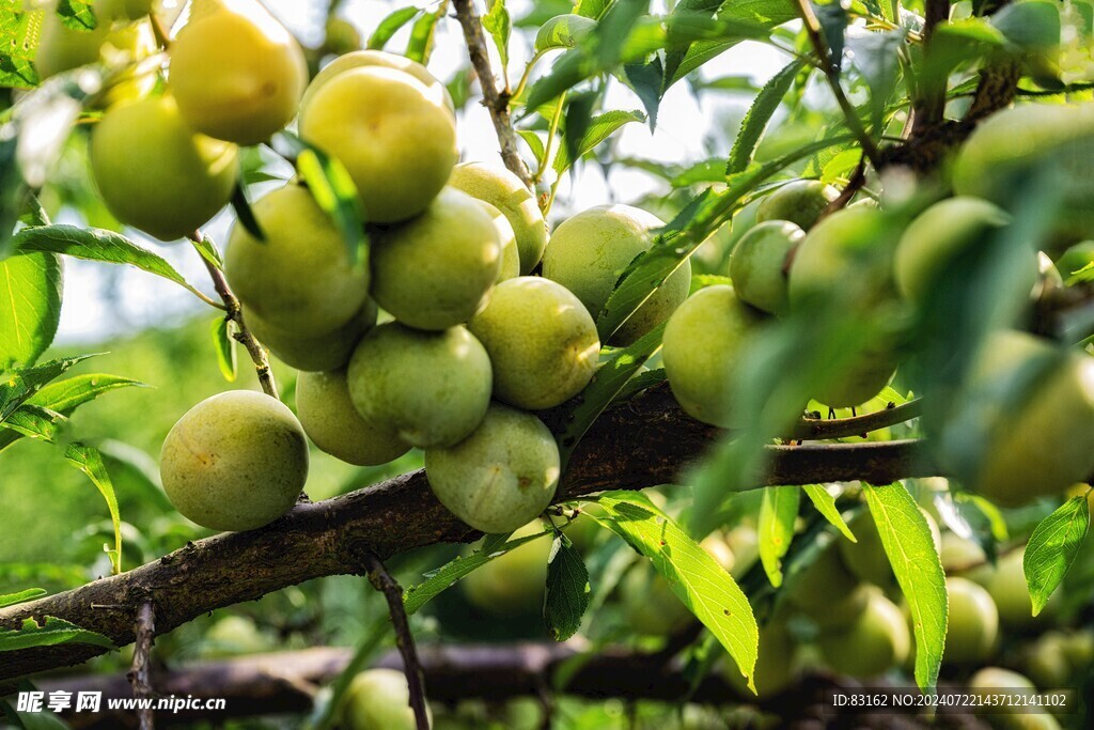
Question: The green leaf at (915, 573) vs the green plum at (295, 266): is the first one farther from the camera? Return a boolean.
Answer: True

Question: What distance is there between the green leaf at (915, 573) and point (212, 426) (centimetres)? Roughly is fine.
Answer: 25

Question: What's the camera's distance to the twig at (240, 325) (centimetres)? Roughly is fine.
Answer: 49

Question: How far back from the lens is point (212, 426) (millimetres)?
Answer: 457

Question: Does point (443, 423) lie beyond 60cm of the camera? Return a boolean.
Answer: False

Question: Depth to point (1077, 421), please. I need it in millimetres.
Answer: 329

